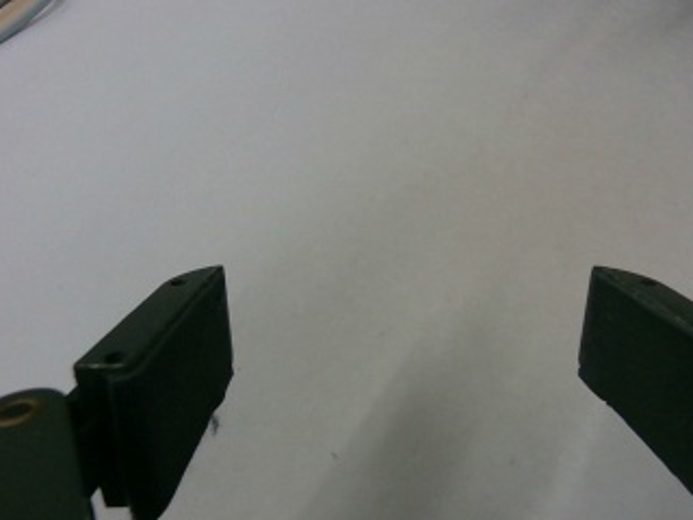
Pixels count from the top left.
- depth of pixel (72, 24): 33 cm
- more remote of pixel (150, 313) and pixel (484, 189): pixel (484, 189)
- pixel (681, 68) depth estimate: 21 cm
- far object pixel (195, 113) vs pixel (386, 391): pixel (195, 113)
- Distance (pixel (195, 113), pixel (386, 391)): 18 cm
